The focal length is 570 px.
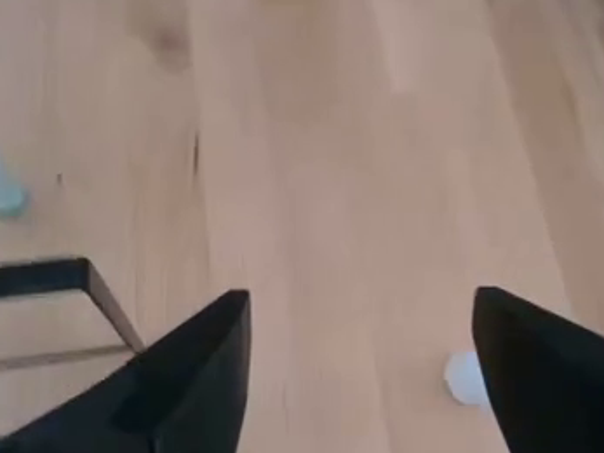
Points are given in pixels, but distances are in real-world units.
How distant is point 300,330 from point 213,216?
93mm

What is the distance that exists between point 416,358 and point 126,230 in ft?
0.663

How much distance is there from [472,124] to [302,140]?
5.12 inches

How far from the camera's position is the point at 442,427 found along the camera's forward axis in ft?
1.139

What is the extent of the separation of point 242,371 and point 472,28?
41.7 cm

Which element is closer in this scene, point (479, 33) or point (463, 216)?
point (463, 216)

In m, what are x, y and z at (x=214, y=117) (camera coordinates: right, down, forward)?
(-0.060, -0.076, 0.394)

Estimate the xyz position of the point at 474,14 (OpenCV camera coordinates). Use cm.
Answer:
(14.0, -17.1, 44.9)

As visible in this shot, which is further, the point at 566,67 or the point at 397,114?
the point at 566,67

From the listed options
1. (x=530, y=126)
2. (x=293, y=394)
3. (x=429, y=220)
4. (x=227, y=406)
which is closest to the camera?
(x=227, y=406)

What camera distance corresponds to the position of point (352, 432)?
13.38 inches

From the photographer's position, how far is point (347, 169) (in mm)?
393

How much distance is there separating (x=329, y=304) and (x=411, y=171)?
113mm

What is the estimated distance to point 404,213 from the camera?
389 millimetres

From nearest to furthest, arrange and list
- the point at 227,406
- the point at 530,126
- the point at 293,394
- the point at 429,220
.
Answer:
the point at 227,406 → the point at 293,394 → the point at 429,220 → the point at 530,126

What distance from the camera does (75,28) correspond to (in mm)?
402

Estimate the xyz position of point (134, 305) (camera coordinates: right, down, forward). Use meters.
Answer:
(-0.102, 0.048, 0.348)

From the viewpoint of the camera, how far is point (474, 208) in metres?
0.396

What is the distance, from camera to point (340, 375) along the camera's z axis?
35.0 cm

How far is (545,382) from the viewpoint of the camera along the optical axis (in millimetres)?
80

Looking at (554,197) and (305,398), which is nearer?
(305,398)

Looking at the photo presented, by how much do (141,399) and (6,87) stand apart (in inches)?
15.08

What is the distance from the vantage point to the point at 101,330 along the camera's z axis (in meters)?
0.341
